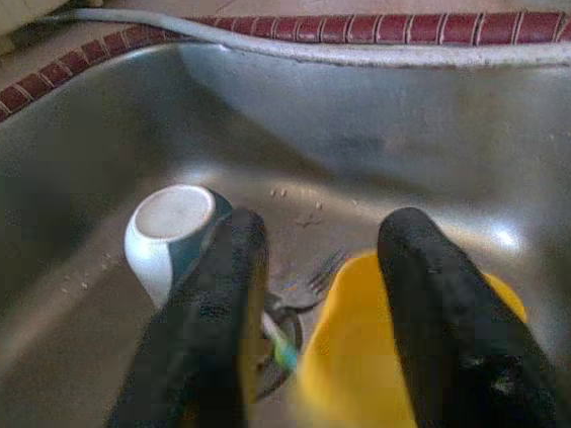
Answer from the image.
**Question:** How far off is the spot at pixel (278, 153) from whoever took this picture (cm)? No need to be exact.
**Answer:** 34 cm.

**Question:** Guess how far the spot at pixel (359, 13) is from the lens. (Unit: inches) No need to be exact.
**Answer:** 10 in.

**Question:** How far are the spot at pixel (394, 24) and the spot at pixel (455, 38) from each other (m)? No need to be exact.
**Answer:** 0.04 m.

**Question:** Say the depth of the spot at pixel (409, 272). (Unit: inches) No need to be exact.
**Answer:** 3 in.

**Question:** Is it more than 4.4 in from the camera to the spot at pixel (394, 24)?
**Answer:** Yes.

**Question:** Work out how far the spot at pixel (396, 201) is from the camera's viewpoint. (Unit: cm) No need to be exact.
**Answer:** 30 cm.

